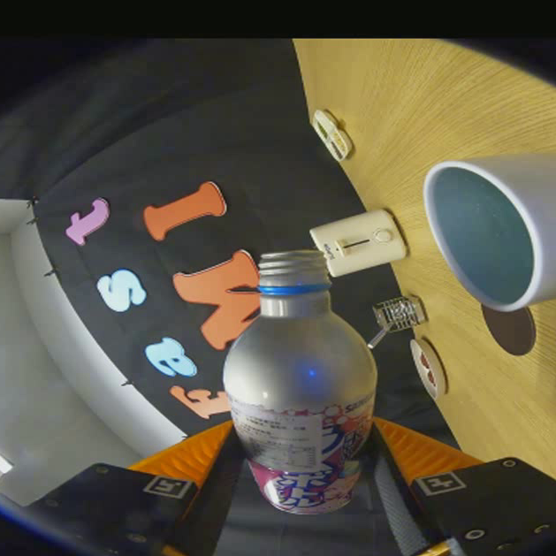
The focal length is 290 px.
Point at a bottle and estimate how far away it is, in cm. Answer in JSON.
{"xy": [301, 374], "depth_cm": 9.4}
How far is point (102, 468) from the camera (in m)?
0.072
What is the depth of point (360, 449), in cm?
11.5
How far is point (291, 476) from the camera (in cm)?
10.7
